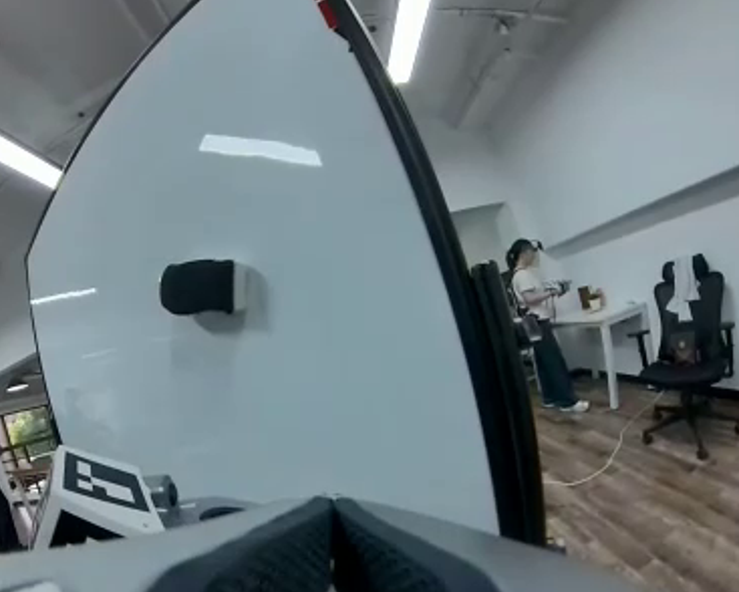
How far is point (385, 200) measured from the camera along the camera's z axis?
262mm

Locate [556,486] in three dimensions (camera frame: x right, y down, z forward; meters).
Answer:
(1.126, 1.049, 1.422)

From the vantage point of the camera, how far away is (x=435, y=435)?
242mm

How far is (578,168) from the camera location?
247.2cm

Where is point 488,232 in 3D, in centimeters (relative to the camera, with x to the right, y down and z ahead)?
(138.2, -75.9, 351.7)

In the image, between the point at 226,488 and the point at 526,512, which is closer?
the point at 526,512

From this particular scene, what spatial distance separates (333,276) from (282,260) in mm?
59

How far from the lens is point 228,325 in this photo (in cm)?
32.1

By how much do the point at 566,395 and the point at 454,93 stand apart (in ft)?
10.718

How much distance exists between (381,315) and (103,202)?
55.5cm

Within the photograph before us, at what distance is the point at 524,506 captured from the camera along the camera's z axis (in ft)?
0.668

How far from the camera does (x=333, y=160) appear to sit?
0.279 m

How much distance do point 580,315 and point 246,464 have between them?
10.285 ft

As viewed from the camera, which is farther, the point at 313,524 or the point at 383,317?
the point at 383,317

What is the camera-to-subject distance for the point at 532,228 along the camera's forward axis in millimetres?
3284

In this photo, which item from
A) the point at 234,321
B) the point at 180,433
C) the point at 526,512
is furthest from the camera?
the point at 180,433

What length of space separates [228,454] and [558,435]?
248.7cm

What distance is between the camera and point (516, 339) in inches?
8.49

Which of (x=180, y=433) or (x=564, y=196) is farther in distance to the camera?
(x=564, y=196)

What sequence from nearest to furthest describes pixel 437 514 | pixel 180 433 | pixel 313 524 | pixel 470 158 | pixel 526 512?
pixel 313 524 → pixel 526 512 → pixel 437 514 → pixel 180 433 → pixel 470 158

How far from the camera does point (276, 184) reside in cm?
30.0

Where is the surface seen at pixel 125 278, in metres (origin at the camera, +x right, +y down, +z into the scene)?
(-0.386, -0.042, 0.403)

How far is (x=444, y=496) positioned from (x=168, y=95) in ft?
2.058
